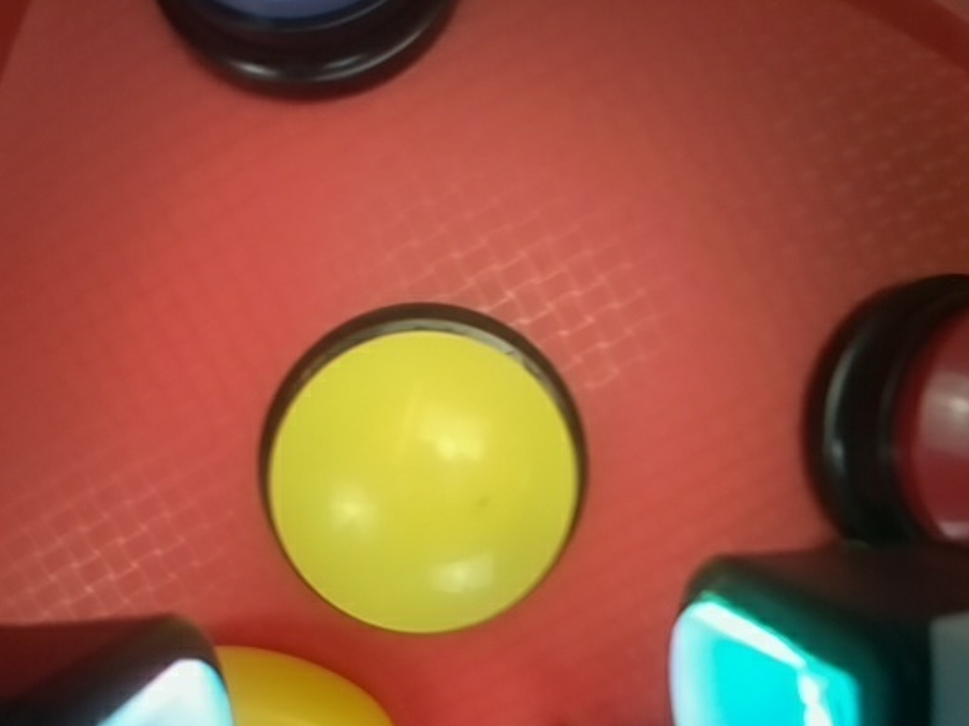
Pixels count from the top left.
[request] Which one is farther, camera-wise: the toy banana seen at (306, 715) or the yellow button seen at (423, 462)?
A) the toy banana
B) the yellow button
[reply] A) the toy banana
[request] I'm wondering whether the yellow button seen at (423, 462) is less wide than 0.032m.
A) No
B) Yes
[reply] A) No
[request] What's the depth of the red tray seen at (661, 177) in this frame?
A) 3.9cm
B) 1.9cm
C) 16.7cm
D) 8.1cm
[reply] C) 16.7cm
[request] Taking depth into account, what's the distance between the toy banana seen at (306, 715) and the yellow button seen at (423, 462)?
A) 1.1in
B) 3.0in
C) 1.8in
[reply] B) 3.0in
